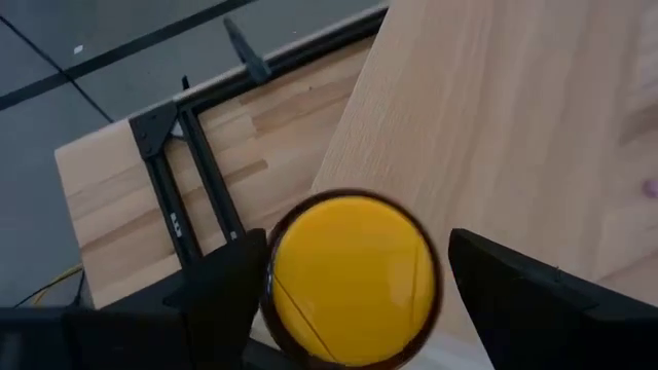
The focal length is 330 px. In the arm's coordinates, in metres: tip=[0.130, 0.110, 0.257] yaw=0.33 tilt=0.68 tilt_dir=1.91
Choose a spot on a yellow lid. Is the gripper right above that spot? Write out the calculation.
Yellow lid: pixel (355, 278)
Spot straight below the gripper: (361, 246)
Gap right in the picture: about -0.003 m
Gap up in the picture: about -0.012 m
Picture right, in the arm's axes = (cos(yaw), sin(yaw)) = (cos(0.33), sin(0.33)) = (0.946, 0.324)
Picture up, in the arm's axes = (-sin(yaw), cos(yaw)) = (-0.324, 0.946)
Move = gap right * picture right + gap up * picture up = -0.003 * (0.946, 0.324) + (-0.012) * (-0.324, 0.946) = (0.001, -0.012) m
New position = tip + move = (0.130, 0.110) + (0.001, -0.012) = (0.131, 0.098) m
Distance to move = sqrt(0.001^2 + (-0.012)^2) = 0.012 m
Lined up (within 0.02 m)? 0.012 < 0.02, so yes
